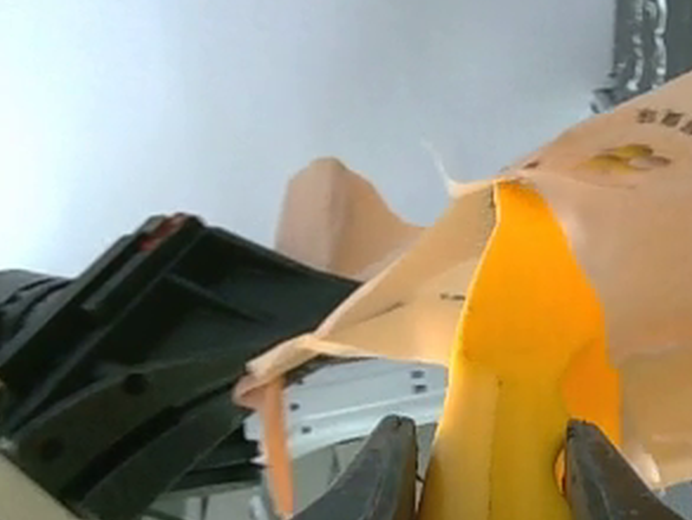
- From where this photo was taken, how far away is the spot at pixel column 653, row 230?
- The spot at pixel column 653, row 230 sits about 192 millimetres away.
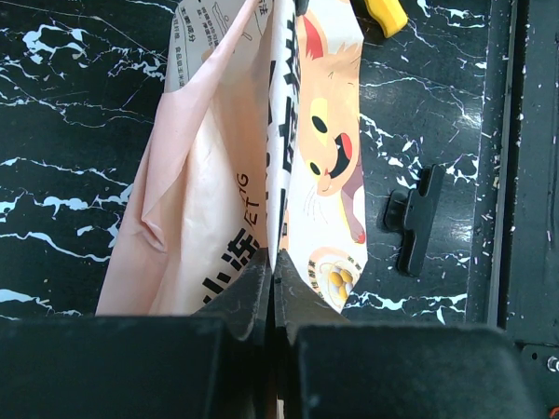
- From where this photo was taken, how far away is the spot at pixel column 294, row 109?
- The spot at pixel column 294, row 109 sits about 135 millimetres away.
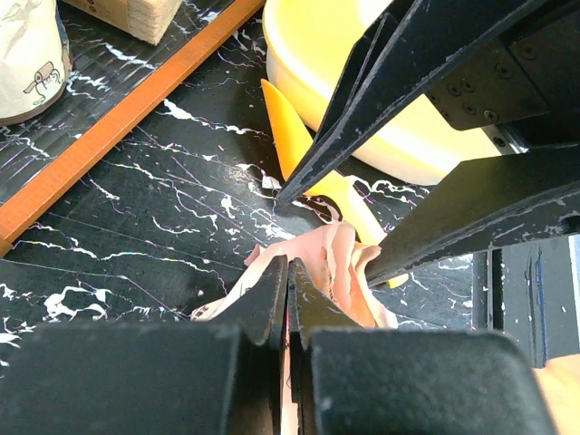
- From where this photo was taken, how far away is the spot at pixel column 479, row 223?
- The spot at pixel column 479, row 223 sits about 116 millimetres away.
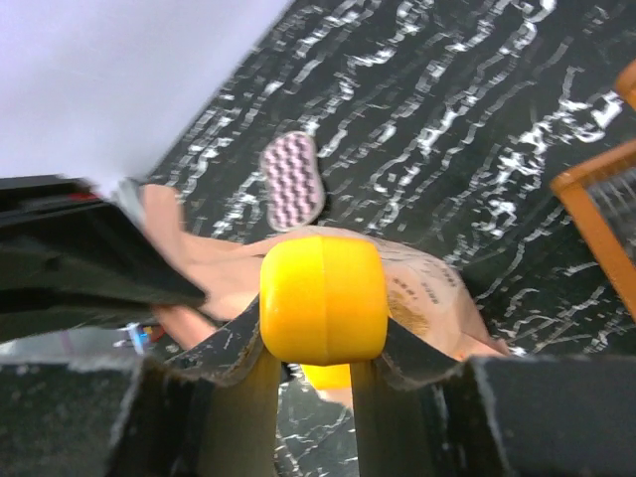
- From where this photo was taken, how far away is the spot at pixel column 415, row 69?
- The spot at pixel column 415, row 69 sits about 524 millimetres away.
